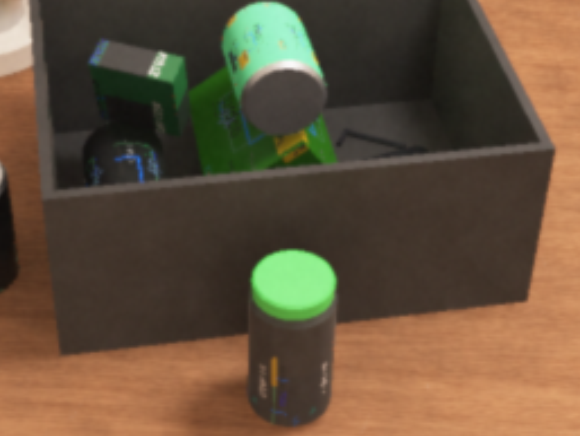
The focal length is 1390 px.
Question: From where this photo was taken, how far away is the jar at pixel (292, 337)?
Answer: 102.0 centimeters

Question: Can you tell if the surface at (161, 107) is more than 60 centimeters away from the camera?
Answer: Yes

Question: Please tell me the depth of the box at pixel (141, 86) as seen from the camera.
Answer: 119.3 centimeters

